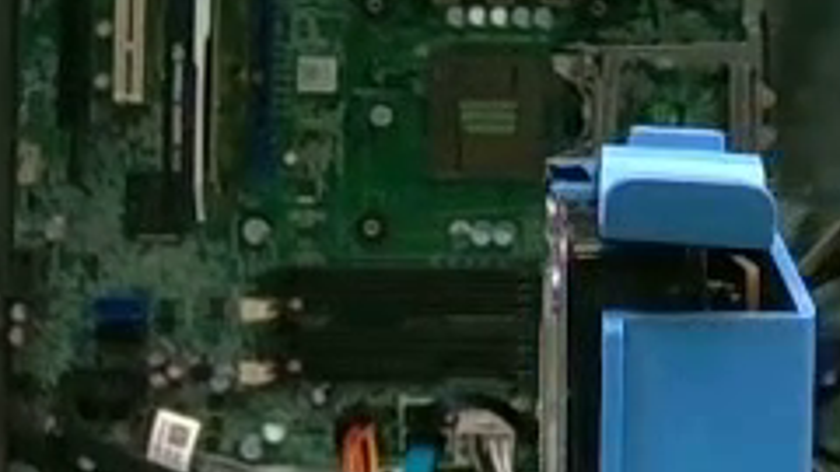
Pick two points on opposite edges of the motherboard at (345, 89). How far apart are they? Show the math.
Real size: about 24.4 cm
Edges: (23, 79), (761, 103)
Size in the image = sqrt((761 - 23)^2 + (103 - 79)^2) = 738 px
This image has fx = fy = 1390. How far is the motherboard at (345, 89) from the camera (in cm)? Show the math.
Distance = focal length * real size / size in the image = 1390 * 24.4 / 738 = 46.0 cm
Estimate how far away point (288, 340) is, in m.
0.456
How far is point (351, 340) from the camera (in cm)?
45.7
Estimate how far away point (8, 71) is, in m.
0.457
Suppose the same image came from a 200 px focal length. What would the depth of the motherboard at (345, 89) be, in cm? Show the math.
Distance = focal length * real size / size in the image = 200 * 24.4 / 738 = 6.6 cm
